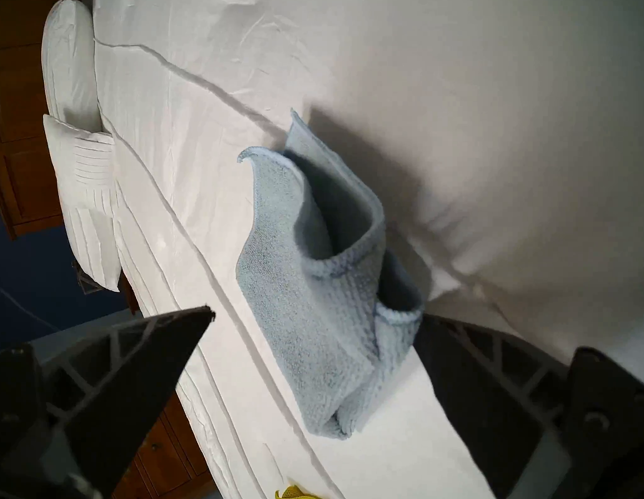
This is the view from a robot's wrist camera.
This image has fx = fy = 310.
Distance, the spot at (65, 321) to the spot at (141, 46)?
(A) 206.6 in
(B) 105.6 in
B
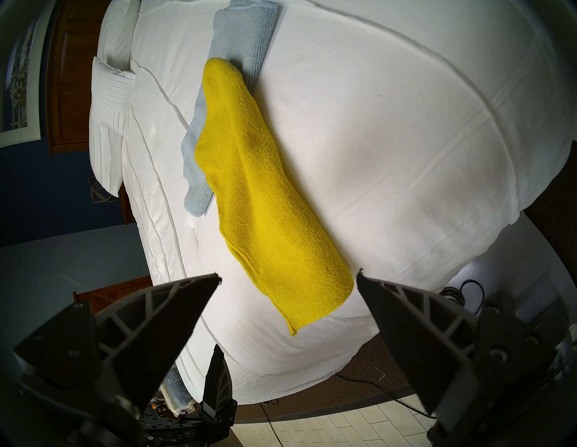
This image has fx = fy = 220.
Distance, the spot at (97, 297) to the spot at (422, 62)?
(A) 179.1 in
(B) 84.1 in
B
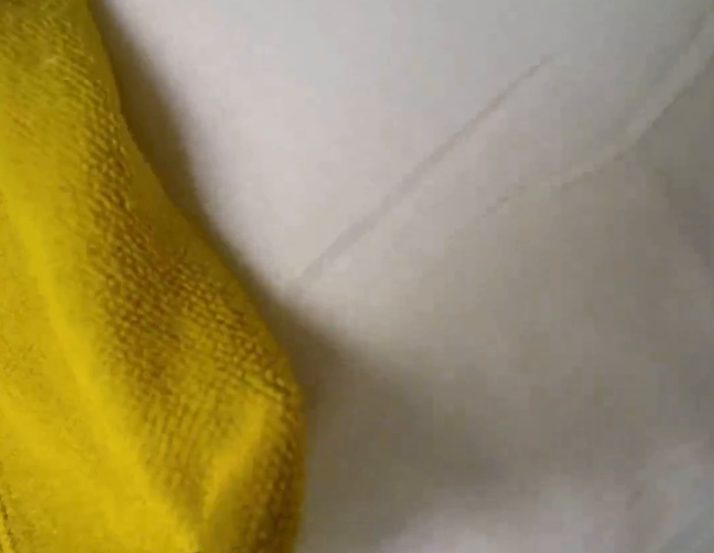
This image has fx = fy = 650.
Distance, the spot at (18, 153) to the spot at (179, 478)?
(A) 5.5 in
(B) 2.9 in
B
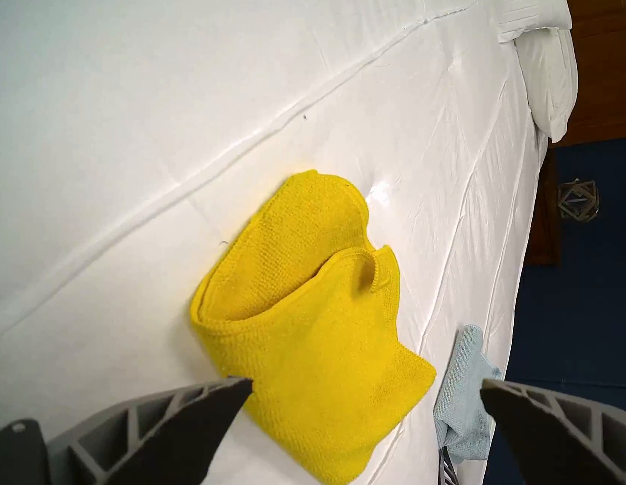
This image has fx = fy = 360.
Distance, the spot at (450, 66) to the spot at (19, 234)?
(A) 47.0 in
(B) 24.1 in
B
